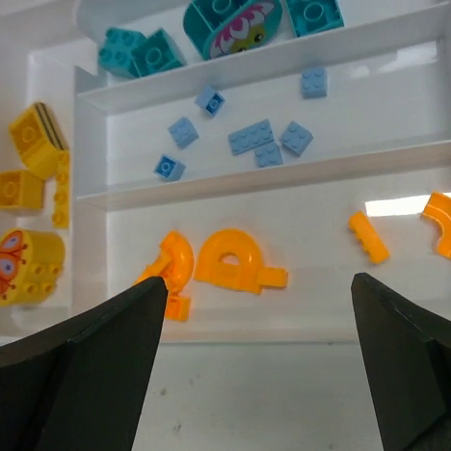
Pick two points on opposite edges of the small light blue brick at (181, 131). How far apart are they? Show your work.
Real span ≈ 1.8 cm
Edge pixels: (176, 122), (190, 144)
Span in the image = √((190 - 176)² + (144 - 122)²) = 26 px
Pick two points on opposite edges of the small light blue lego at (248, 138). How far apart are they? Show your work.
Real span ≈ 3.1 cm
Edge pixels: (231, 146), (271, 129)
Span in the image = √((271 - 231)² + (146 - 129)²) = 43 px
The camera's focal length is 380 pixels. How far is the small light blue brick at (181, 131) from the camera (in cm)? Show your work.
Depth = focal length · real span / span in the image = 380 · 1.8 / 26 = 26.3 cm
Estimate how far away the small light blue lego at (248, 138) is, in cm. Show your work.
Depth = focal length · real span / span in the image = 380 · 3.1 / 43 = 27.4 cm
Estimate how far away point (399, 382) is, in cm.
9.6
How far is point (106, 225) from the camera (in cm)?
30.1
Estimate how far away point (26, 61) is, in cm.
35.1
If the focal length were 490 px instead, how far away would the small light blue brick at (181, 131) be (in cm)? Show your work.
Depth = focal length · real span / span in the image = 490 · 1.8 / 26 = 33.9 cm
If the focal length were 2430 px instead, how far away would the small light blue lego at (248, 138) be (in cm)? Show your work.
Depth = focal length · real span / span in the image = 2430 · 3.1 / 43 = 175.2 cm
